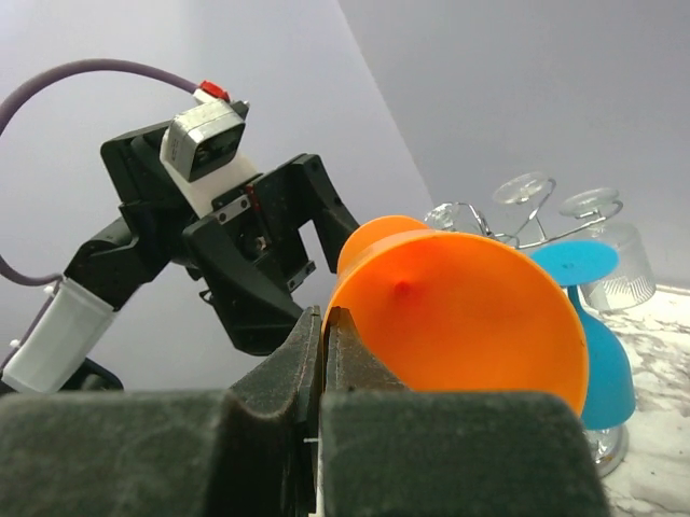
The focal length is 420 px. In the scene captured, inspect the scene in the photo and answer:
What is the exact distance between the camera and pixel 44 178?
67.8cm

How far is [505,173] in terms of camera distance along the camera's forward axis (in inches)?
34.24

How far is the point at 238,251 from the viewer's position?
267mm

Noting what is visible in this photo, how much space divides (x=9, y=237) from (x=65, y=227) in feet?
0.254

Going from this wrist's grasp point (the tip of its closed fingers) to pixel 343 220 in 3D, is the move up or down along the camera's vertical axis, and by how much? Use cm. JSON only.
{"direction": "up", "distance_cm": 5.0}

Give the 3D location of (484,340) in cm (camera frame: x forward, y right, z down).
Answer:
(16.3, 5.3, 3.1)

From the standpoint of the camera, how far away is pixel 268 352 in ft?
0.966

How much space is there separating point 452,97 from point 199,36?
0.497 m

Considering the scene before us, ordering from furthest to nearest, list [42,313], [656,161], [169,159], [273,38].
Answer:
[273,38] > [656,161] > [42,313] > [169,159]

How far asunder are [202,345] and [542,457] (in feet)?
2.891

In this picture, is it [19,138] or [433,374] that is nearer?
[433,374]

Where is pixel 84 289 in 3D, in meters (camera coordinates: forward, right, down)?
(0.372, -0.234, 0.025)

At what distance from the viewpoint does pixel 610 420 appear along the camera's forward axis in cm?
39.2

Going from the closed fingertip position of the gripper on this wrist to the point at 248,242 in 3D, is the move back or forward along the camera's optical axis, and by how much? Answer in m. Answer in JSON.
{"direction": "forward", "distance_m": 0.152}

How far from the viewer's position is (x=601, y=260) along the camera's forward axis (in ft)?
1.160

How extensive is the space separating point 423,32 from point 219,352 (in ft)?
2.451

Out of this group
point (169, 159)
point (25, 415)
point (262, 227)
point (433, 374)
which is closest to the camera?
point (25, 415)

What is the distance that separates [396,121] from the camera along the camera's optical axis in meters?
1.014

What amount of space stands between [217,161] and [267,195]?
4.3 cm

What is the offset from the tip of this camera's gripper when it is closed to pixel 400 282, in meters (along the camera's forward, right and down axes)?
(0.023, 0.027, -0.011)

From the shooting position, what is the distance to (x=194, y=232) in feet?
0.830

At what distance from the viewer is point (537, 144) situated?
76.7 centimetres

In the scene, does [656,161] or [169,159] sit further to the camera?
[656,161]

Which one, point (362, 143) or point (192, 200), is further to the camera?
point (362, 143)

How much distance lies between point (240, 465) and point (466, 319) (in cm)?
13.7

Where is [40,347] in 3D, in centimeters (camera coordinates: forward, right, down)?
(41.9, -30.9, 8.6)

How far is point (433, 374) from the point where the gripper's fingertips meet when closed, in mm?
50
